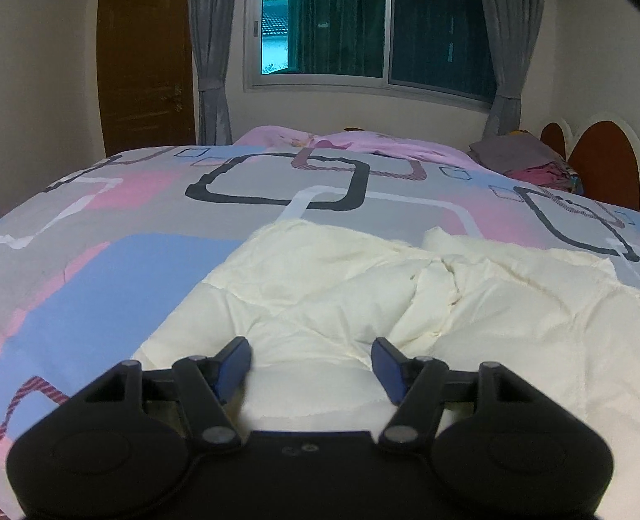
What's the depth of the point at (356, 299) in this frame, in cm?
15.8

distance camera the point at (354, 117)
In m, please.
1.758

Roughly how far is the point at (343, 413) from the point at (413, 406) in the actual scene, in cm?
5.6

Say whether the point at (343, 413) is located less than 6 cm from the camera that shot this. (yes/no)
no

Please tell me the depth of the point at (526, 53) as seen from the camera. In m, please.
1.324

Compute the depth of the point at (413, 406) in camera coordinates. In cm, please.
7.1

